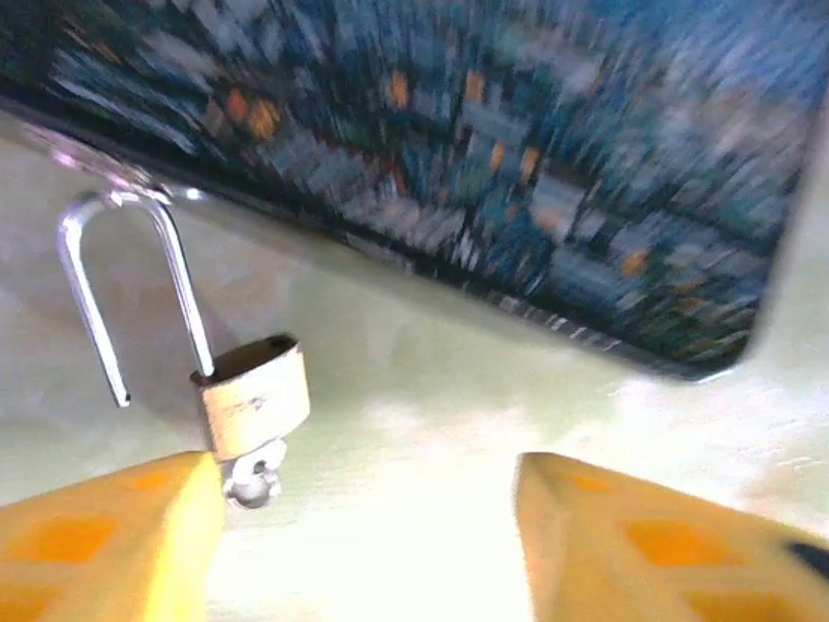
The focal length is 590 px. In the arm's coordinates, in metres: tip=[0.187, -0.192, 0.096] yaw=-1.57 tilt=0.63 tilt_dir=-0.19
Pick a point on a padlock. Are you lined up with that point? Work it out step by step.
Padlock: pixel (254, 403)
Going straight down, the gripper lands at: (329, 390)
Gap right in the image: about -0.021 m
Gap up in the image: about -0.002 m
Image right, in the arm's axes = (cos(yaw), sin(yaw)) = (cos(-1.57), sin(-1.57)) = (0.001, -1.000)
Image up, in the arm's axes = (-sin(yaw), cos(yaw)) = (1.000, 0.001)
Move = gap right * image right + gap up * image up = -0.021 * (0.001, -1.000) + (-0.002) * (1.000, 0.001) = (-0.002, 0.021) m
Goal = tip + move = (0.187, -0.192) + (-0.002, 0.021) = (0.185, -0.171) m
Distance to move = sqrt((-0.002)^2 + 0.021^2) = 0.021 m
Lined up (within 0.02 m)? 0.021 >= 0.02, so no
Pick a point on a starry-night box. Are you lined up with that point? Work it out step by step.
Starry-night box: pixel (448, 96)
Going straight down, the gripper lands at: (329, 390)
Gap right in the image: about 0.013 m
Gap up in the image: about 0.058 m
Image right, in the arm's axes = (cos(yaw), sin(yaw)) = (cos(-1.57), sin(-1.57)) = (0.001, -1.000)
Image up, in the arm's axes = (-sin(yaw), cos(yaw)) = (1.000, 0.001)
Move = gap right * image right + gap up * image up = 0.013 * (0.001, -1.000) + 0.058 * (1.000, 0.001) = (0.058, -0.013) m
Goal = tip + move = (0.187, -0.192) + (0.058, -0.013) = (0.245, -0.205) m
Distance to move = sqrt(0.058^2 + (-0.013)^2) = 0.059 m
Lined up (within 0.02 m)? 0.059 >= 0.02, so no
